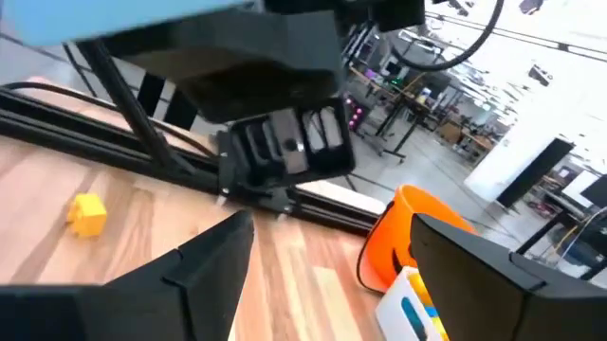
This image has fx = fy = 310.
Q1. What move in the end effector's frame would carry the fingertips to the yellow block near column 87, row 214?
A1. Left by 9 inches, down by 4 inches, forward by 7 inches.

